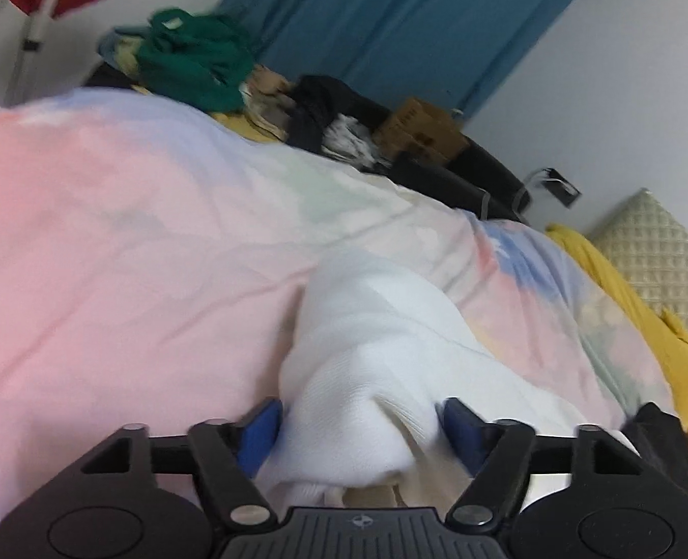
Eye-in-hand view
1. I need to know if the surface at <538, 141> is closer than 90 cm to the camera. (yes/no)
No
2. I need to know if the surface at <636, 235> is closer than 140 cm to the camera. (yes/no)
Yes
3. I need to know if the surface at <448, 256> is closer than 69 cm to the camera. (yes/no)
Yes
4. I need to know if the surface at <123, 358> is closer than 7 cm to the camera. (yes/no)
No
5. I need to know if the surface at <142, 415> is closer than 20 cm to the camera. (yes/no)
Yes
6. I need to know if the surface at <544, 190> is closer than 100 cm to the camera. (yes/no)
No
